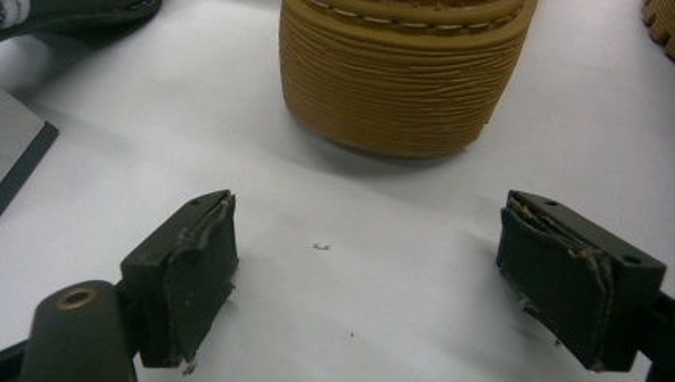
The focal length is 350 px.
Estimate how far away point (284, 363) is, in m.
0.086
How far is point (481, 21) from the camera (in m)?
0.093
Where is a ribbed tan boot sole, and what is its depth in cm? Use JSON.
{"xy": [397, 67], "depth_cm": 9.5}
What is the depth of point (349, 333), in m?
0.090
